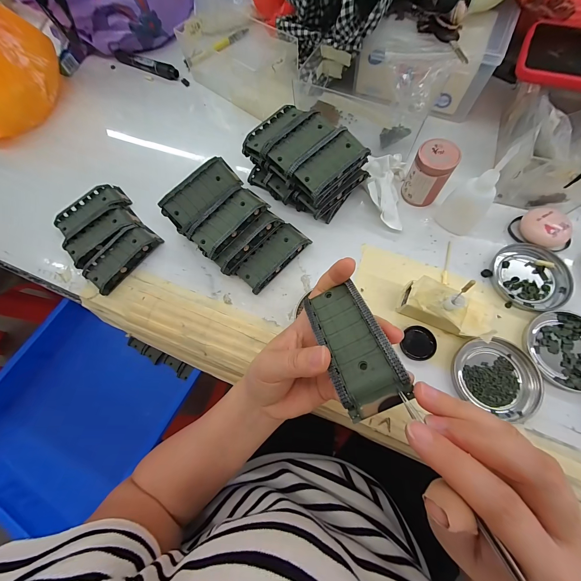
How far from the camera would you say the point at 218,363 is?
293mm

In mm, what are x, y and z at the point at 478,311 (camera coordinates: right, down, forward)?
(185, 21, 258)

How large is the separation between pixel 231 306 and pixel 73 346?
530 mm

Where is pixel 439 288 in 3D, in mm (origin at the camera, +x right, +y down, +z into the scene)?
(153, -2, 270)

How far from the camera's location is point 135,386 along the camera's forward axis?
60.6cm

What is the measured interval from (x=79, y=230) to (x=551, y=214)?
1.906ft

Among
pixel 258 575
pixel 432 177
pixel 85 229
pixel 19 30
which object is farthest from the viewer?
pixel 19 30

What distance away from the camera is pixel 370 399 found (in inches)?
6.35

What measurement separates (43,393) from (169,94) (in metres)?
0.674

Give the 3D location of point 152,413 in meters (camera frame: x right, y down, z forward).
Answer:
(-0.308, 0.275, 0.586)

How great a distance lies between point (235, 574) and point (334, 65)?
550mm

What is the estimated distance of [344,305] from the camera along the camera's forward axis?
20.1 cm

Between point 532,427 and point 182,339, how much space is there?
1.196ft

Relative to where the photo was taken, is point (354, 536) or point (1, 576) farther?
point (354, 536)

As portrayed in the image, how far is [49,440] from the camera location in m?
0.559

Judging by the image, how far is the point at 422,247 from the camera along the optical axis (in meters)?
0.323

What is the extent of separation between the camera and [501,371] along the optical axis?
0.268 metres

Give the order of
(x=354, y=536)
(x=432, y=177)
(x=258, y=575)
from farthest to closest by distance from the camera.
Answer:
(x=432, y=177) → (x=354, y=536) → (x=258, y=575)

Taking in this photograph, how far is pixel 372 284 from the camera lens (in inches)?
12.22

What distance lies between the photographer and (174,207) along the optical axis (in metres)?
0.313

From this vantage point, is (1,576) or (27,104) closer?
(1,576)

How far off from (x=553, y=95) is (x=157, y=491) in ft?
2.382

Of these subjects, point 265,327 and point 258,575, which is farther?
point 265,327
